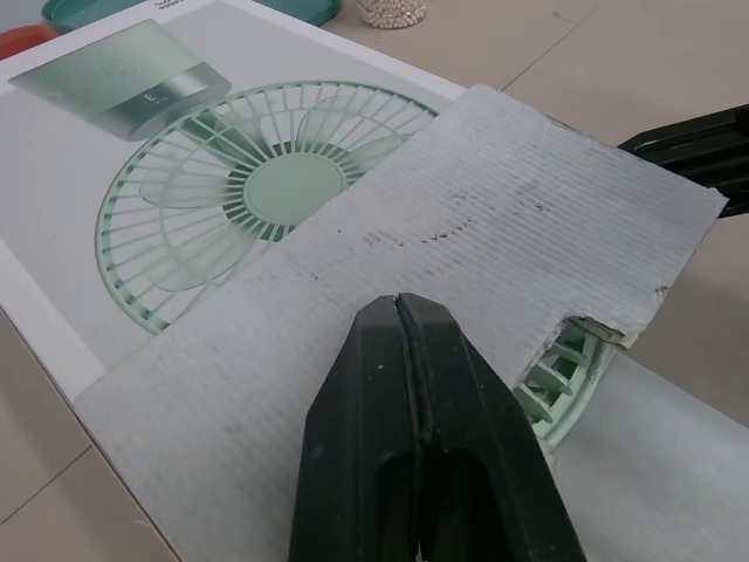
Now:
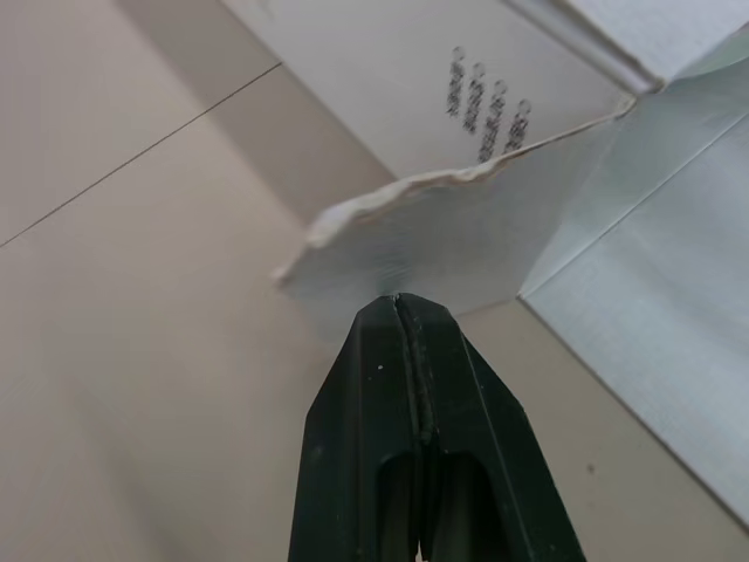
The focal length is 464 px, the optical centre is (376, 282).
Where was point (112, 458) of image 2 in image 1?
out of view
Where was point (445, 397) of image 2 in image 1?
on the gripper
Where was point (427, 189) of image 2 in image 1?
moved
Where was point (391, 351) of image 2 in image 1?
on the gripper
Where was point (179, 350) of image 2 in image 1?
out of view
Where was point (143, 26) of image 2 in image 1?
out of view
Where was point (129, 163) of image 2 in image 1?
out of view
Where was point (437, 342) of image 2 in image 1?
on the gripper
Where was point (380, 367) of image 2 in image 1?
on the gripper
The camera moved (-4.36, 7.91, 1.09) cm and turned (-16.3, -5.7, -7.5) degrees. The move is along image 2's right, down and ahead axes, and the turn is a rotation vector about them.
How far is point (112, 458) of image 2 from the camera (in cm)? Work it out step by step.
In image 1: out of view, so can't triangulate
Depth by eye ≈ 13.7 cm
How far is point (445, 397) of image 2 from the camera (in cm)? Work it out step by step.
In image 1: it moves with the camera, so can't triangulate
Depth by eye ≈ 6.4 cm
